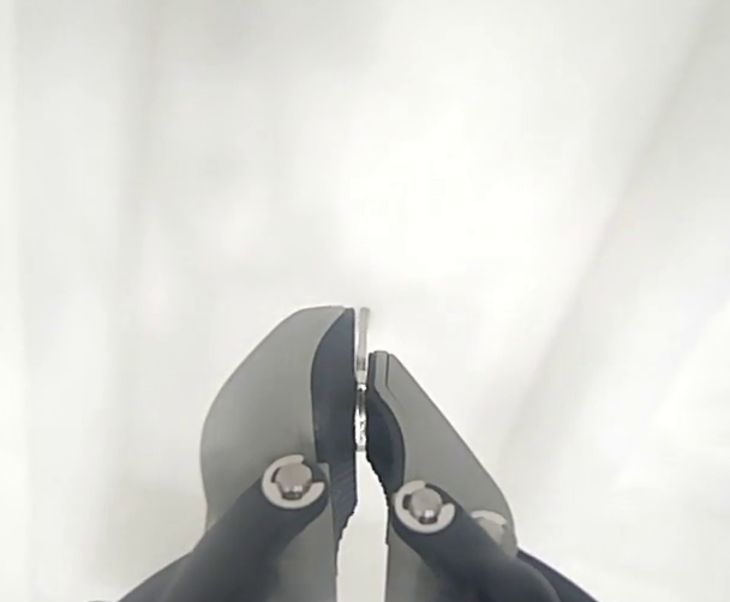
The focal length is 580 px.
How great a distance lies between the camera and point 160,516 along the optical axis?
0.26m

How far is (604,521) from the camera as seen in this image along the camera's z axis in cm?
26.3

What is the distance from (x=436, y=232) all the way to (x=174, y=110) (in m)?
0.08

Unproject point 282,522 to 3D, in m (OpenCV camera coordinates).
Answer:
(-0.012, 0.033, 0.083)

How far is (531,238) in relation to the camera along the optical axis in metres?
0.18

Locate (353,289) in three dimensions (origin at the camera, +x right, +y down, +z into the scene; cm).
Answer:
(-0.4, -0.4, 19.3)

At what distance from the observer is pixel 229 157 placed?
0.17 metres

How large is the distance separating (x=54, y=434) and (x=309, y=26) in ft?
0.61

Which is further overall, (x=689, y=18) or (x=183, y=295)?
(x=183, y=295)

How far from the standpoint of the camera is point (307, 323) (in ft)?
0.42

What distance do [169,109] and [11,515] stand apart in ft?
0.71

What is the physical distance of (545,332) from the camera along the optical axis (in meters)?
0.20

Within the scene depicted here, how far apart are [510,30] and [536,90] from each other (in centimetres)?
1.7

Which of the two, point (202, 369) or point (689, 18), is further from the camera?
point (202, 369)

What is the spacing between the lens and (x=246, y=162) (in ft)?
0.56

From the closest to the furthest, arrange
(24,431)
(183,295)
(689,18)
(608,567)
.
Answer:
(689,18) < (183,295) < (24,431) < (608,567)

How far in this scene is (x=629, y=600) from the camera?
30.2 cm
